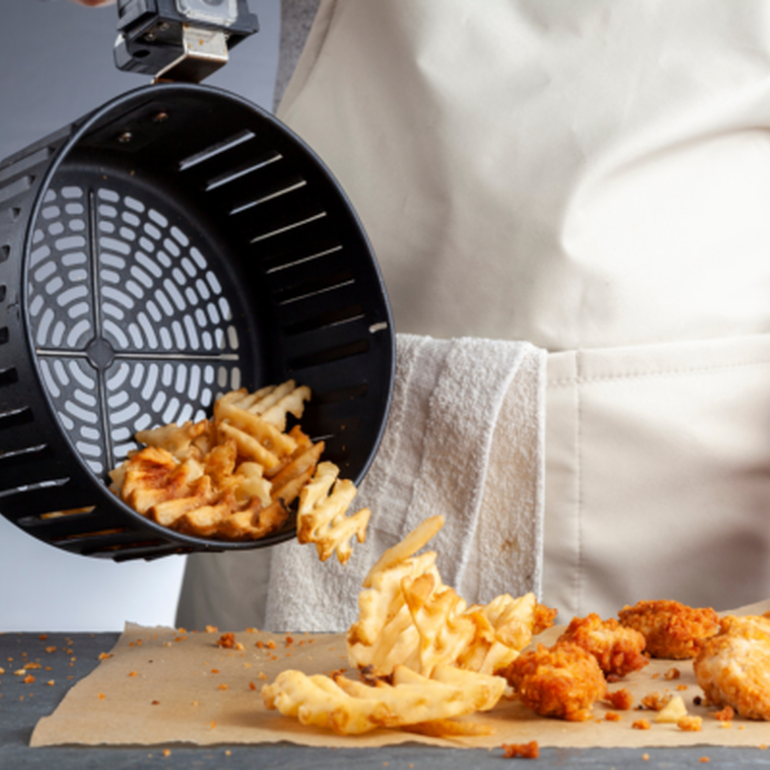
### Could you tell me how long the fried chicken nugget at <557, 680> is in the real world?
It measures roughly 1.8 in.

### Could you tell me how long the golden brown nugget at <670, 628> is in the real world?
It measures roughly 1.9 in.

### With the gripper opened to 20 in, will the basket rim fit between the fingers? Return a boolean.
true

### camera to the breaded nugget at <749, 670> distance pls
The depth is 25.1 in.

### Looking at this photo, what's the depth of the fried chicken nugget at <557, 680>?
It's about 24.9 in away.

